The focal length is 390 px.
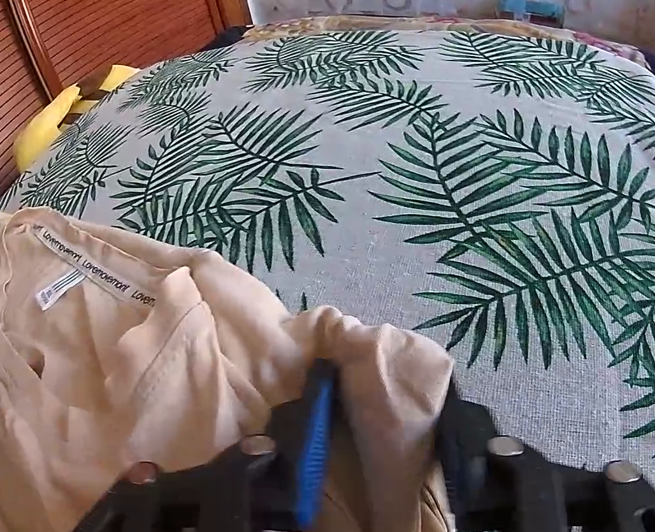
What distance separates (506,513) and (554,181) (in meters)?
0.176

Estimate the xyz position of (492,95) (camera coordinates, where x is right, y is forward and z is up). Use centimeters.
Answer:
(11.6, 25.0, 12.5)

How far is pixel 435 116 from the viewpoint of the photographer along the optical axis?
0.242 m

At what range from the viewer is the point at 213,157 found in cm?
26.0

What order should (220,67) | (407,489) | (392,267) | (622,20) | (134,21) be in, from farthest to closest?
1. (622,20)
2. (134,21)
3. (220,67)
4. (392,267)
5. (407,489)

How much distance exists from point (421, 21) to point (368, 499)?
4.634ft

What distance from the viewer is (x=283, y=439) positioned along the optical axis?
0.080m

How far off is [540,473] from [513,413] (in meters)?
0.060

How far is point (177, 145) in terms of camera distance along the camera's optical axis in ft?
0.956

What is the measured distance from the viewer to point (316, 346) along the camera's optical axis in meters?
0.121

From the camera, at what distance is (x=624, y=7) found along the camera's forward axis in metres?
1.175

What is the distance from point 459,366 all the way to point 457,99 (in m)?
0.201

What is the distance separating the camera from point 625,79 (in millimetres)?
248

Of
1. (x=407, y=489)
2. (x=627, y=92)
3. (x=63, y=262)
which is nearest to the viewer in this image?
(x=407, y=489)

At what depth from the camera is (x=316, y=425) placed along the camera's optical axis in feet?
0.283

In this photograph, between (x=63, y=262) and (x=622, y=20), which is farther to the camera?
(x=622, y=20)

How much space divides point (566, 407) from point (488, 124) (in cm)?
18.2

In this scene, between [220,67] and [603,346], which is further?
[220,67]

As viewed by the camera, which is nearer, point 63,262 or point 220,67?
point 63,262

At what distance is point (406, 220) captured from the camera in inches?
7.27

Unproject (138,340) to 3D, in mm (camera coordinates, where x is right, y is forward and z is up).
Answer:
(-66, 125, -25)

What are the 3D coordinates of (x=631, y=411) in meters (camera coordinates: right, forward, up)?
(0.104, 0.101, -0.051)

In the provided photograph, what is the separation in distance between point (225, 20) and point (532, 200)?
4.801ft
